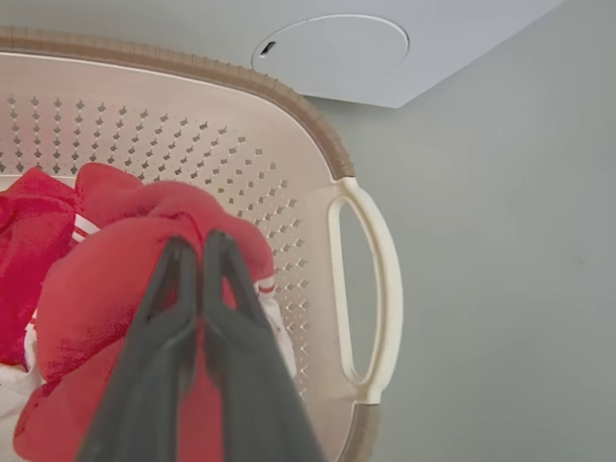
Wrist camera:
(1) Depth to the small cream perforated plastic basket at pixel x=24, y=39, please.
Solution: roughly 22cm
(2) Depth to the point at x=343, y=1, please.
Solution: roughly 32cm
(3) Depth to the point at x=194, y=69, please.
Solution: roughly 26cm
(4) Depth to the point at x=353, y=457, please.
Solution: roughly 25cm
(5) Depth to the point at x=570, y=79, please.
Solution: roughly 65cm
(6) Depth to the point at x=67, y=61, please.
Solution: roughly 24cm
